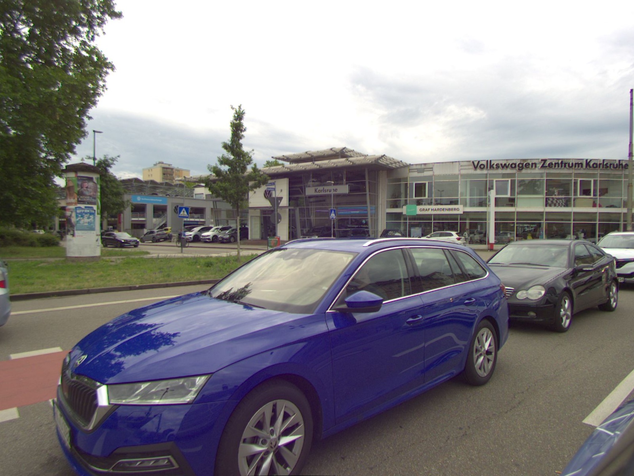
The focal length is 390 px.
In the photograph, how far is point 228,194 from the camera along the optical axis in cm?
1689

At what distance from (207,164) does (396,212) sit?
987 inches

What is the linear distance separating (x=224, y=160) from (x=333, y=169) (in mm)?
22841

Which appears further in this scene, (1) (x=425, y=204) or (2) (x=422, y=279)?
(1) (x=425, y=204)

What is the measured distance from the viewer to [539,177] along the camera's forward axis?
34.7m

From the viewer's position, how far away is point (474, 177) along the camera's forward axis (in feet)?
112

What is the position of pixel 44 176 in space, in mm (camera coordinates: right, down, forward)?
(-17448, -3775, 24132)

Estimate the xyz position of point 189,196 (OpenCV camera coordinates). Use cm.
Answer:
(-2533, -784, 7657)

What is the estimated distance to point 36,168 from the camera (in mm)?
25672

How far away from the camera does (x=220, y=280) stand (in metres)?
3.68

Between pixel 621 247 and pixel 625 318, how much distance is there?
18.0 ft

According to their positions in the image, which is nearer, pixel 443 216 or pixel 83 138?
pixel 83 138

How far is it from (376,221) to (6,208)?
2892 cm

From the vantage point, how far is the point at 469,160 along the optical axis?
3426 cm

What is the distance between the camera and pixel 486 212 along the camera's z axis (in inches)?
1383

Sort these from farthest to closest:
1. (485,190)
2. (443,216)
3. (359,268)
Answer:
(443,216) > (485,190) > (359,268)

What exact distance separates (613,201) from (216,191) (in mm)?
35643

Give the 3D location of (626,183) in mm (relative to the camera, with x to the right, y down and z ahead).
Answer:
(25281, -4255, 33807)

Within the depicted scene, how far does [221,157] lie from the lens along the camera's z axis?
16779 millimetres

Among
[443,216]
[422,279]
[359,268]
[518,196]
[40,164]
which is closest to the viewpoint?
[359,268]

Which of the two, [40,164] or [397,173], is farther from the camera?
[397,173]

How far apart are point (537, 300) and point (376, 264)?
12.0ft

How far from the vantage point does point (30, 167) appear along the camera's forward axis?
78.0ft
